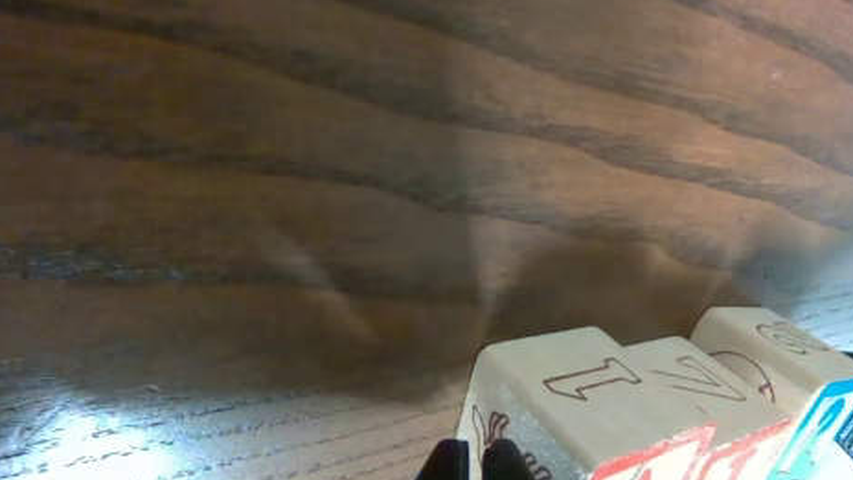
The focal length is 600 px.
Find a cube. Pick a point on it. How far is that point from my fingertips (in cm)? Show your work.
Where the fingertips would meet: pixel (465, 469), depth ≈ 9.5 cm
Cube: pixel (811, 379), depth ≈ 12.5 cm
Ahead = object depth - fingertip depth = 12.5 - 9.5 = 3.0 cm
Right of the fingertips ≈ 7.3 cm
Down from the fingertips ≈ -0.8 cm
Straight-line distance = √(ahead² + right² + down²) = √(3.0² + 7.3² + (-0.8)²) = 7.9 cm
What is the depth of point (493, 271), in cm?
9.9
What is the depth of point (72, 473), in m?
0.07
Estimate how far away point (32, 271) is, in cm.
6.2
